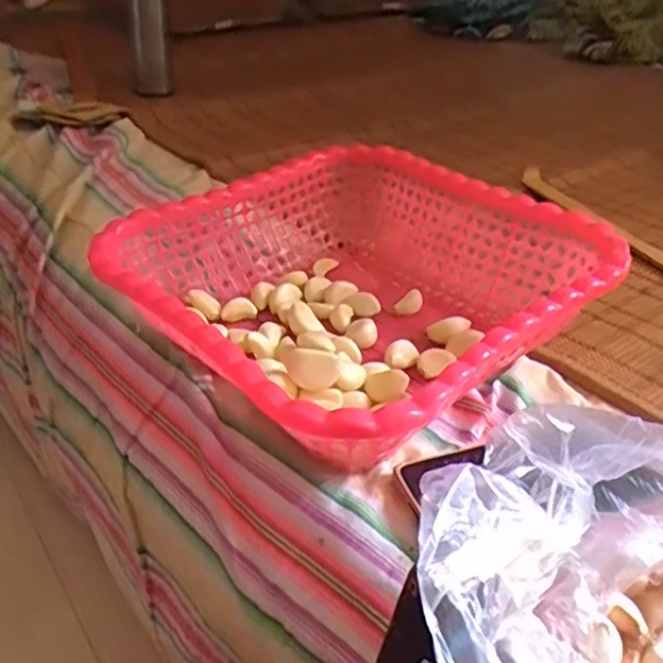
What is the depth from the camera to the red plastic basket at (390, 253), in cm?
49.3
